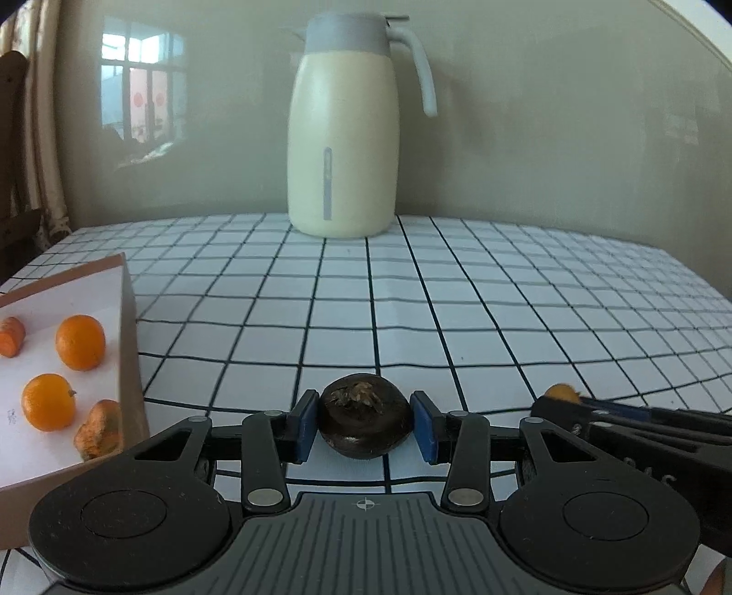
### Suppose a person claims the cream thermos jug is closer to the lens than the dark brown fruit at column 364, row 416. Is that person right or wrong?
wrong

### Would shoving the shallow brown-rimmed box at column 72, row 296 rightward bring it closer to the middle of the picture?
yes

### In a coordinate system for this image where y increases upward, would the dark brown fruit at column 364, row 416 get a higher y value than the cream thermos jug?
no

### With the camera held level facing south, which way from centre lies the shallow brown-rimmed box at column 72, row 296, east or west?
east

